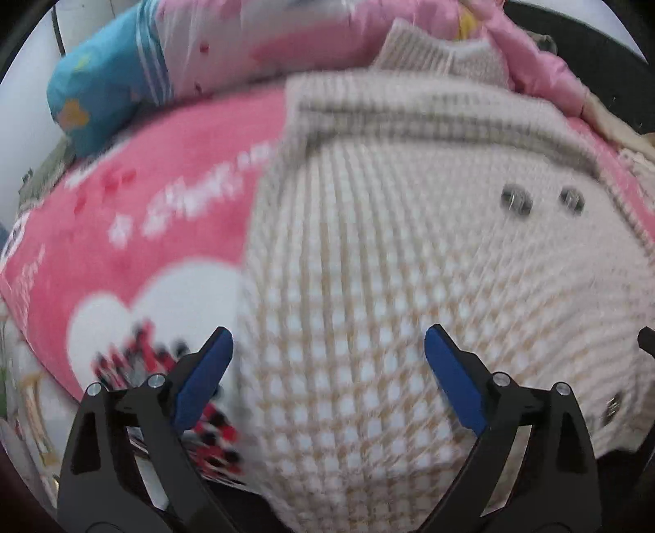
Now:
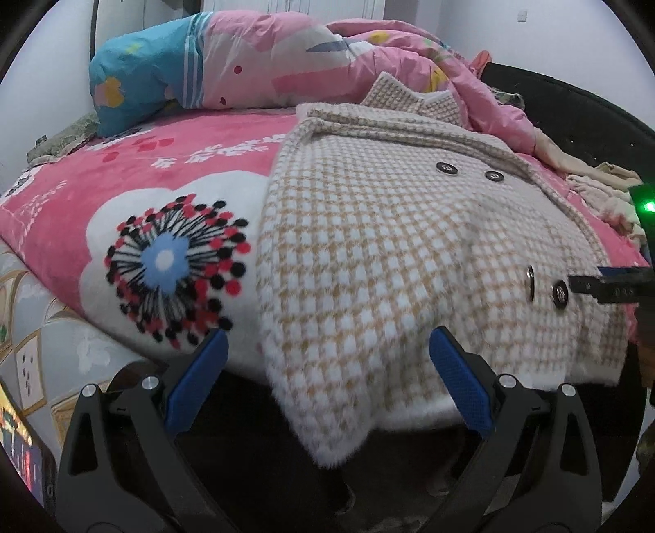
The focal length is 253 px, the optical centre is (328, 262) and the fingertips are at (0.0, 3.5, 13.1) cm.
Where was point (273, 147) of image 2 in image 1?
[250, 182]
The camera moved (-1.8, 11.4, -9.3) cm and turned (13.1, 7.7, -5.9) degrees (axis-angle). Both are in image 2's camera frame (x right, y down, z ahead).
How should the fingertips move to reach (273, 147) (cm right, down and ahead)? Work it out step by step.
In image 1: (250, 182)
Lens distortion: too large to triangulate
Estimated depth: about 30.0 cm
Right of the camera: about -7.1 cm
Down from the camera: about -15.0 cm
Offset = (right, down, depth) - fingertips = (-7.1, -15.0, 30.0) - (0.0, 3.5, 13.1) = (-7.1, -18.5, 16.9) cm
If I closed now, would that point be between the fingertips? no
